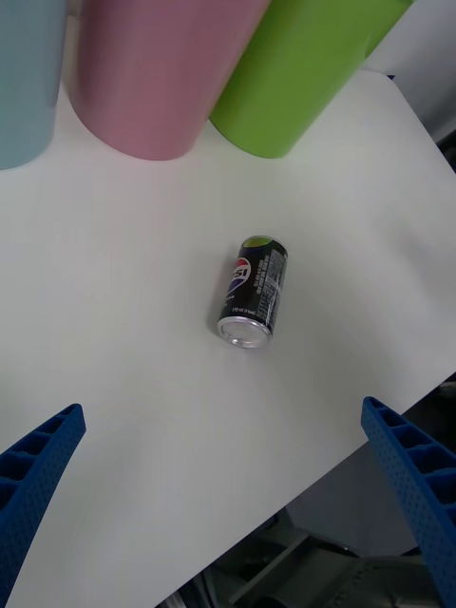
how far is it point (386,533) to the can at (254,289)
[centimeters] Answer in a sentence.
From point (386,533) to the can at (254,289) it is 133.9 centimeters.
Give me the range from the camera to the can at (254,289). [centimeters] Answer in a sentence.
Looking through the camera, the can at (254,289) is about 34.5 centimeters away.
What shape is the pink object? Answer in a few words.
Roughly cylindrical
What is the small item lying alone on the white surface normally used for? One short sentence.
It holds a drink.
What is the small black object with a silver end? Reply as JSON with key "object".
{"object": "soda can"}
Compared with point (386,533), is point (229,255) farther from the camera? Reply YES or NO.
NO
